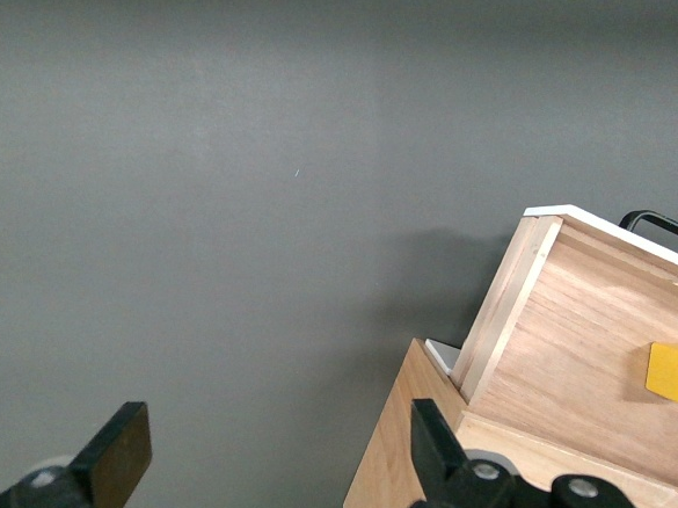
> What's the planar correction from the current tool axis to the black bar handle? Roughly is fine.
Right 304 millimetres and up 80 millimetres.
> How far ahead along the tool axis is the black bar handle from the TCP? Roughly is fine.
Roughly 250 millimetres.
